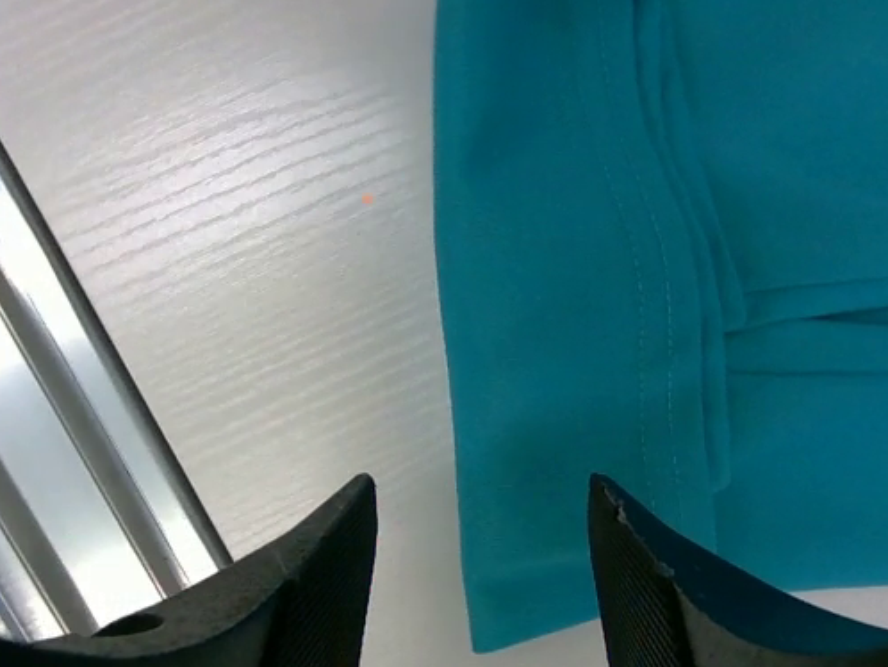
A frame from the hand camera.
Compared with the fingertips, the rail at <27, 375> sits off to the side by 12.7 cm left.
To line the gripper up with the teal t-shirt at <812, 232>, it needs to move 9.7 cm right.
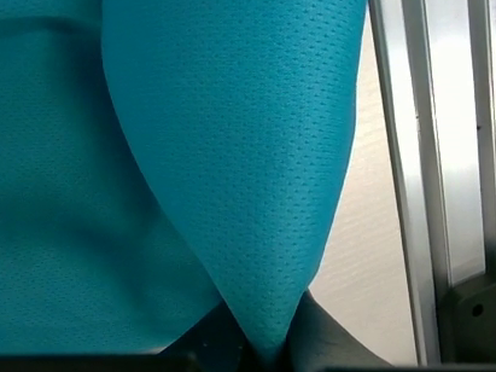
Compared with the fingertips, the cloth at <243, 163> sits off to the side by 0.4 cm left.
